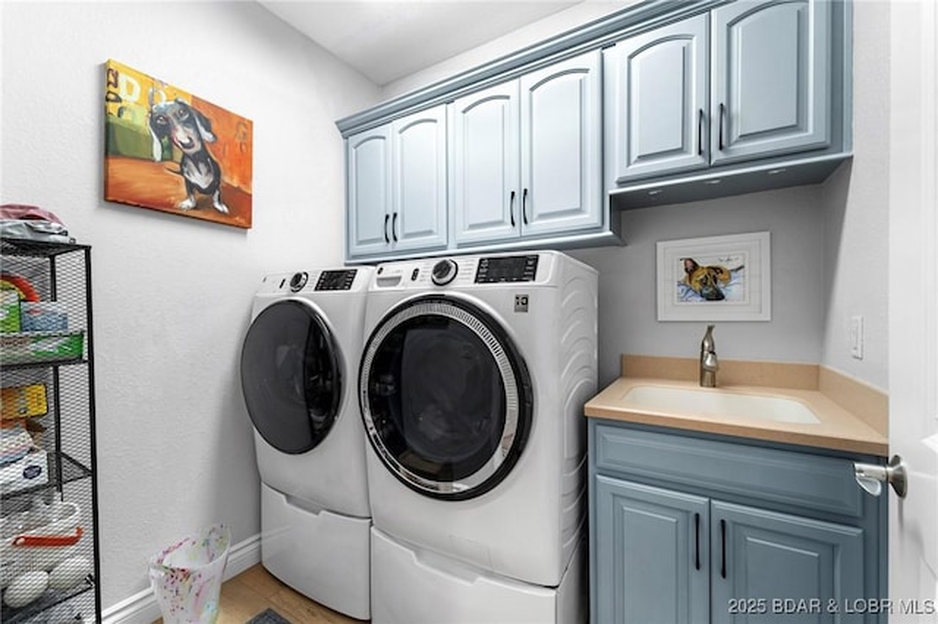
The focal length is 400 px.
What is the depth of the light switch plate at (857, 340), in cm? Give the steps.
Edge pixels: (857, 315), (857, 359)
True span: about 13.3 cm
Span in the image = 359 - 315 = 44 px
Depth = focal length * true span / span in the image = 400 * 13.3 / 44 = 120.9 cm
